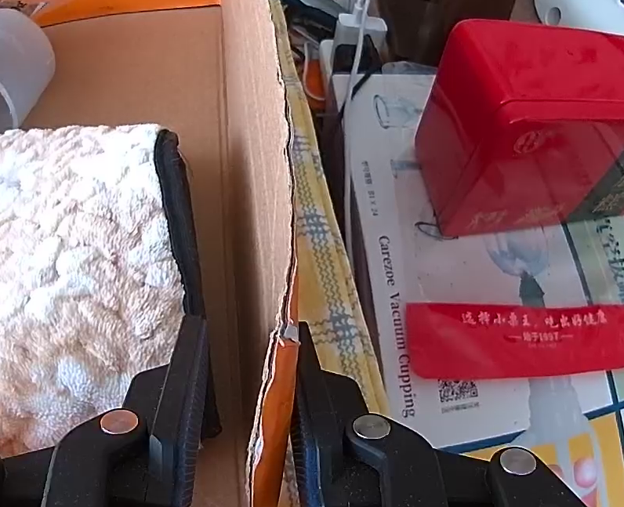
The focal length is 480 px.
- Pick the nearer of pixel [154, 411] and pixel [445, 255].
- pixel [154, 411]
- Report the depth value at pixel [500, 164]. (in millimetres)
- 239 millimeters
- Relative to pixel [220, 117], how far back does pixel [504, 12] sit? (in millimetres)
- 146 millimeters
- Under 300 millimeters from the camera, pixel [301, 136]?
- yes
